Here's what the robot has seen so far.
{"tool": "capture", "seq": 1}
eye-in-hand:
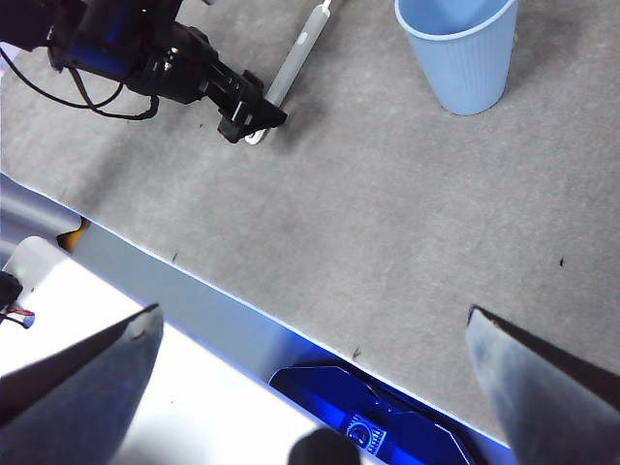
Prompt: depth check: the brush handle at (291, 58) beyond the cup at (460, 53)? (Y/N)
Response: Y

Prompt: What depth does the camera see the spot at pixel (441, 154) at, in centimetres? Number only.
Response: 37.1

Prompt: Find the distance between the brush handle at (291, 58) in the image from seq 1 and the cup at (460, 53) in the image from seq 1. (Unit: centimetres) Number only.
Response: 21.2

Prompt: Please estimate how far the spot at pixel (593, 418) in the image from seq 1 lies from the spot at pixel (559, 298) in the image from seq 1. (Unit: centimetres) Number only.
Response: 24.4

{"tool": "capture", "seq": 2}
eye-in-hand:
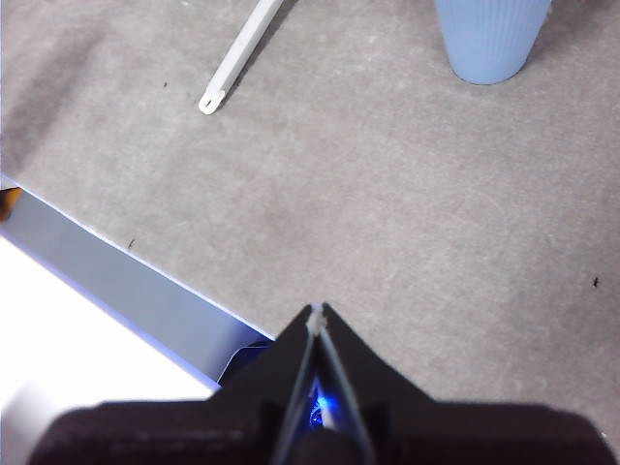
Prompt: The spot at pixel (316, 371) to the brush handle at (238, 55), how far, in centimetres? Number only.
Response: 34.3

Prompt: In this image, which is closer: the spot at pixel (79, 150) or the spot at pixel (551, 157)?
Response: spot at pixel (551, 157)

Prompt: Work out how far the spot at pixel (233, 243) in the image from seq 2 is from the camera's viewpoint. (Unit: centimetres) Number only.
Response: 34.9

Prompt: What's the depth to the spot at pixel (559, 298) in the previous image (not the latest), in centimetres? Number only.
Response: 29.9

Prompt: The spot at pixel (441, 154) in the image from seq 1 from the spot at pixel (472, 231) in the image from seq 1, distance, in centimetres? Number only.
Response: 7.5

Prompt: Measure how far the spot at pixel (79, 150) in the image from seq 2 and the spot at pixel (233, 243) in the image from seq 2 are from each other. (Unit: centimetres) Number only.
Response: 20.5

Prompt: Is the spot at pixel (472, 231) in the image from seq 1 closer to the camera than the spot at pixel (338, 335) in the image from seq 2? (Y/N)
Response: N

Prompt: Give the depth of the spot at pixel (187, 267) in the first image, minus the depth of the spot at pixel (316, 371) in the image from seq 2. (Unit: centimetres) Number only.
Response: 31.9

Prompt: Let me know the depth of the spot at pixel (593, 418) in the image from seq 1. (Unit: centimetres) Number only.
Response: 8.3

